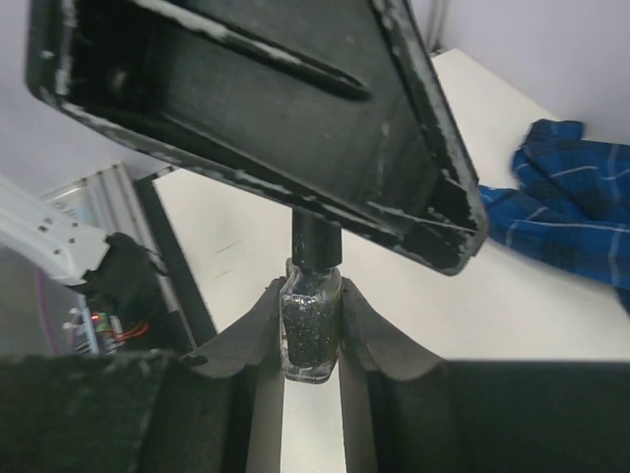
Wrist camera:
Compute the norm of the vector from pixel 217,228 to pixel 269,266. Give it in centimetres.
11.9
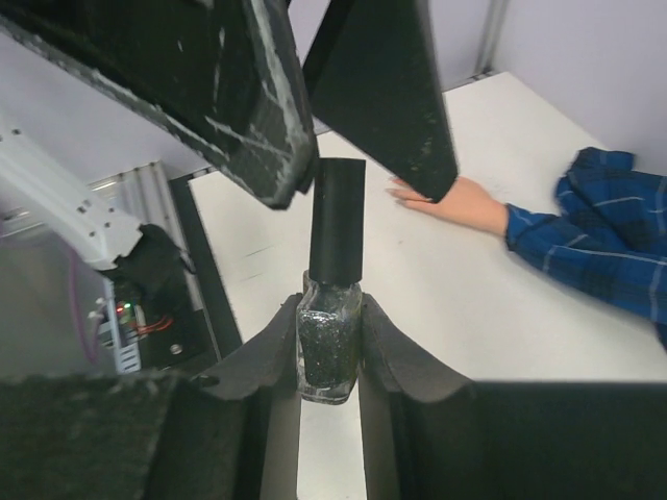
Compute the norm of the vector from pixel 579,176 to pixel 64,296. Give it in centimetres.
80.8
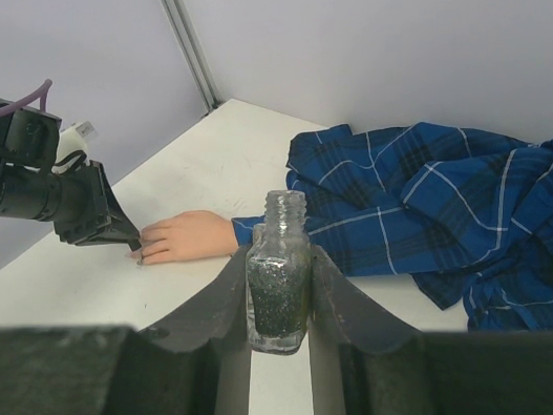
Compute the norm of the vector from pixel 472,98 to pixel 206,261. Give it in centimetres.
41.0
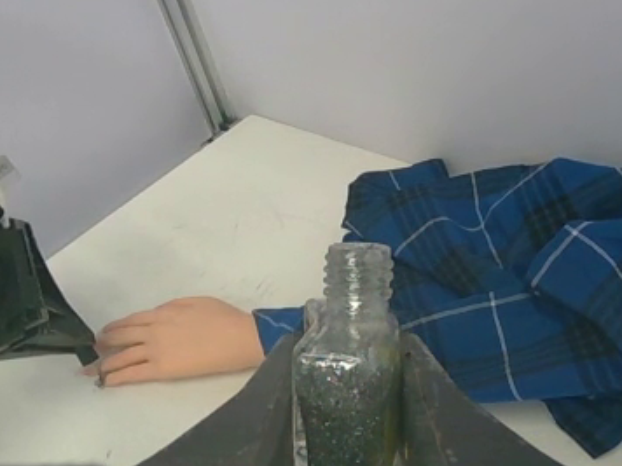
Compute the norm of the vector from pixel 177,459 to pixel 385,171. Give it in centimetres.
61.4
